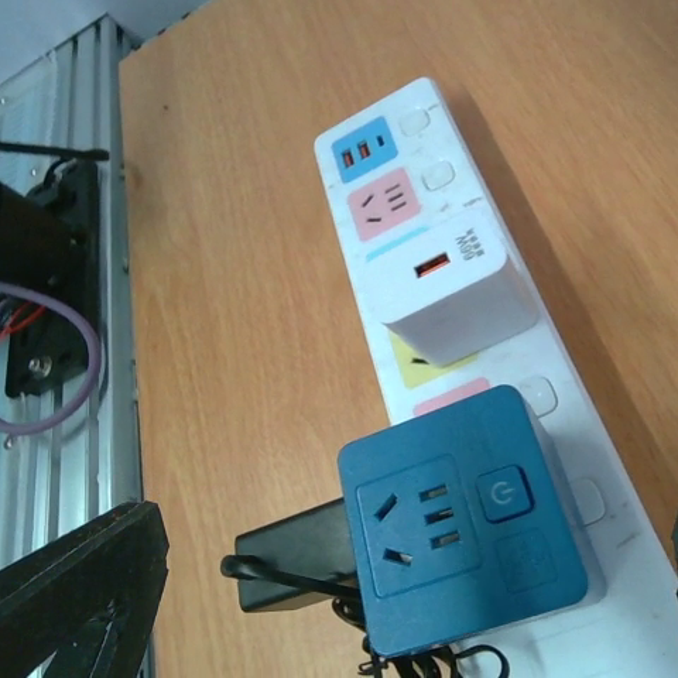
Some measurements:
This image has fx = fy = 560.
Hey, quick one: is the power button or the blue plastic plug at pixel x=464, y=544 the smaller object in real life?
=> The power button
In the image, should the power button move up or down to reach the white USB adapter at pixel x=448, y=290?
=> Up
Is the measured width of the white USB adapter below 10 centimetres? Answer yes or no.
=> Yes
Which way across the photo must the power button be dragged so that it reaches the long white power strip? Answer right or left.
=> Left
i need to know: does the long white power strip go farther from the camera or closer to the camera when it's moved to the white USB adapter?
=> Closer
